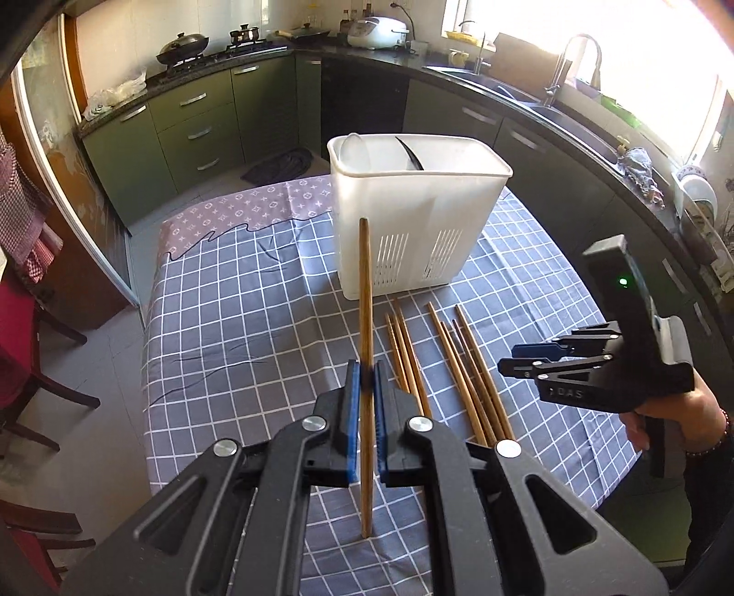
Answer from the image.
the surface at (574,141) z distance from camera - 53.4 centimeters
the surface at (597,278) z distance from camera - 12.8 centimeters
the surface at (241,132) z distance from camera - 134.3 centimeters
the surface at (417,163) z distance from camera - 22.2 centimeters
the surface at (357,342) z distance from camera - 27.5 centimeters
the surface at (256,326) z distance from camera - 27.6 centimeters
